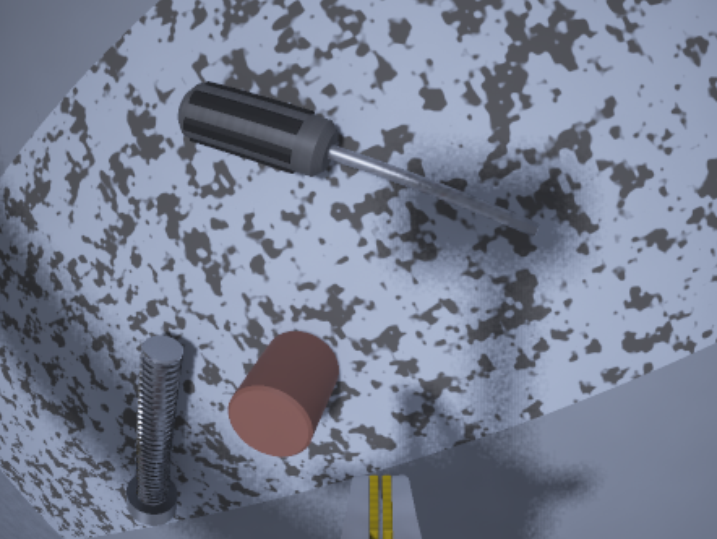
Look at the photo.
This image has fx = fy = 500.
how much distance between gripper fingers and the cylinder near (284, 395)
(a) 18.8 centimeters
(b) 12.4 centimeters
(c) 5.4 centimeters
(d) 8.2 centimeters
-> c
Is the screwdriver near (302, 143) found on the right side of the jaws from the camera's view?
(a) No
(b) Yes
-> a
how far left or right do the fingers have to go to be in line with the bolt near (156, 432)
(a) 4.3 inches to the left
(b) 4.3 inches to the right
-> a
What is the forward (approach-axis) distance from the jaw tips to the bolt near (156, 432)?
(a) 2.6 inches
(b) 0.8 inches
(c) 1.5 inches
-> a
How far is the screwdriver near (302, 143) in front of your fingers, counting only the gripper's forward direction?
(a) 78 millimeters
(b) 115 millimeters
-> a
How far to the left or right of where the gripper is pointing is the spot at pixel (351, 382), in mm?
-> 12 millimeters to the left
